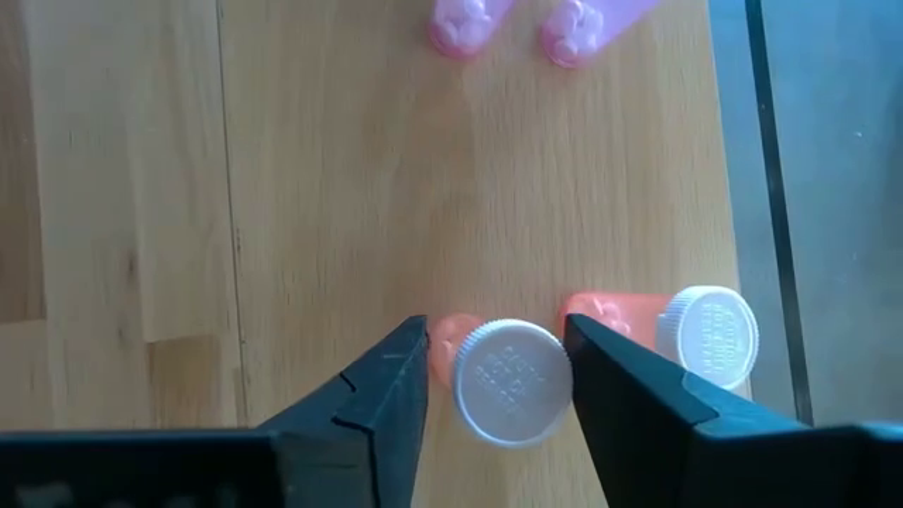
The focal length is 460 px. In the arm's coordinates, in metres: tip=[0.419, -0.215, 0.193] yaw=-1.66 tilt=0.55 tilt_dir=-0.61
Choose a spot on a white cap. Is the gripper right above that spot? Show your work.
White cap: pixel (512, 381)
Going straight down, the gripper lands at: (505, 331)
Error right in the picture ≈ -0.003 m
Error up in the picture ≈ -0.009 m
Picture right, in the arm's axes = (cos(yaw), sin(yaw)) = (cos(-1.66), sin(-1.66)) = (-0.089, -0.996)
Picture up, in the arm's axes = (-sin(yaw), cos(yaw)) = (0.996, -0.089)
Move = error right * picture right + error up * picture up = -0.003 * (-0.089, -0.996) + (-0.009) * (0.996, -0.089) = (-0.009, 0.004) m
New position = tip + move = (0.419, -0.215) + (-0.009, 0.004) = (0.410, -0.211) m
Distance to move = sqrt((-0.009)^2 + 0.004^2) = 0.010 m
Lined up (within 0.02 m)? 0.010 < 0.02, so yes
